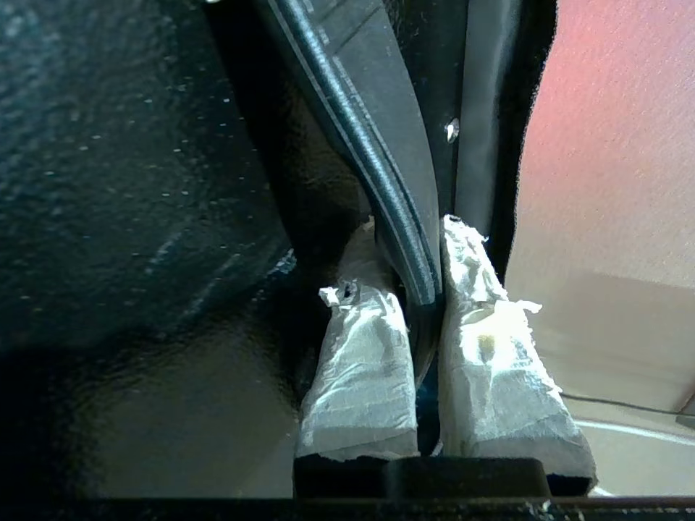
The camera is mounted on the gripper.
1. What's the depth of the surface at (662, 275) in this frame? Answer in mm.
375
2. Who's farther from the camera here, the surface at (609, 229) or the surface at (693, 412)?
surface at (693, 412)
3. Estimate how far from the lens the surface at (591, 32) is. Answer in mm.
295
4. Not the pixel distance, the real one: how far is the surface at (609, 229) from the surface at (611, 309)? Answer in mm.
96
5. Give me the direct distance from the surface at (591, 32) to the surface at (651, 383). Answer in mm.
356
